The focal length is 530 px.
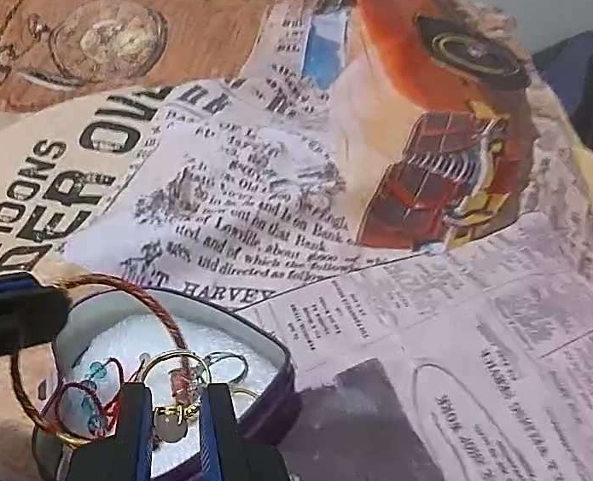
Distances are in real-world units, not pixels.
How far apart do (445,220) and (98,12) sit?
1.489 ft

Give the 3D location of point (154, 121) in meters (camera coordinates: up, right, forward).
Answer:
(0.082, -0.095, 0.344)

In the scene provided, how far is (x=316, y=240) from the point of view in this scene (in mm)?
301

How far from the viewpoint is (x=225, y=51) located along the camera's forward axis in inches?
21.63

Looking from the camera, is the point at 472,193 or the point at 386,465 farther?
the point at 472,193

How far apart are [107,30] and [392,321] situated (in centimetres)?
47.0

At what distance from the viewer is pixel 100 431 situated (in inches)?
6.99

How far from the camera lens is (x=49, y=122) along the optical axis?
338 mm

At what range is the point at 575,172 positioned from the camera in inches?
15.76

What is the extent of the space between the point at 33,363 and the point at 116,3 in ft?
1.572

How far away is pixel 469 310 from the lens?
0.248m

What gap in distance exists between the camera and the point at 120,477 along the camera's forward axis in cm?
8.0

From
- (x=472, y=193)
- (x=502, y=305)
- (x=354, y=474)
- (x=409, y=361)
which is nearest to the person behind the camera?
(x=354, y=474)

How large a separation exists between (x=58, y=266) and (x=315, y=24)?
21.12 inches

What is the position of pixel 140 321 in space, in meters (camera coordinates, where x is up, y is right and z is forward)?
(-0.035, -0.066, 0.215)

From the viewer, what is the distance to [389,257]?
287 millimetres

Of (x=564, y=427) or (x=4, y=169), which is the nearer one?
(x=564, y=427)
